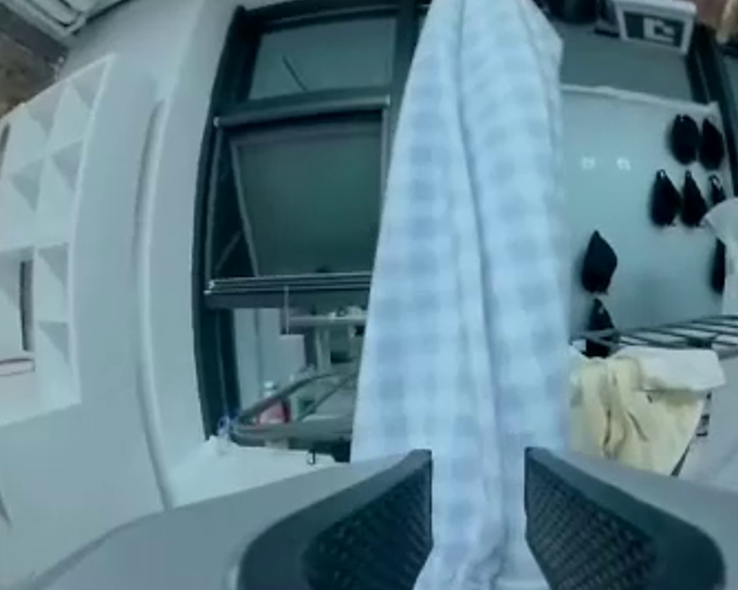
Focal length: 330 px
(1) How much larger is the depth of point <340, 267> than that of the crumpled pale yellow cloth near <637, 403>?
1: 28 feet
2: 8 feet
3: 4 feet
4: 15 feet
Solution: 3
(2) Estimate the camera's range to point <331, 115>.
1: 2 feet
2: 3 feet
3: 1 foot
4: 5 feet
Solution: 4
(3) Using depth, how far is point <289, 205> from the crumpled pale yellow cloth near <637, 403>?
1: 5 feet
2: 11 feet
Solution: 1
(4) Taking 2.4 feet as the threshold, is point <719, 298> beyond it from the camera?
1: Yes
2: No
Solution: 1
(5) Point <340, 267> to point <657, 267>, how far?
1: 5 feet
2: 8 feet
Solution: 1
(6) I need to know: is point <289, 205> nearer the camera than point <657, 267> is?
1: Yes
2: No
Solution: 2
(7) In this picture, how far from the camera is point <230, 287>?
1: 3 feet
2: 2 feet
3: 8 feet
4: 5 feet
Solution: 4
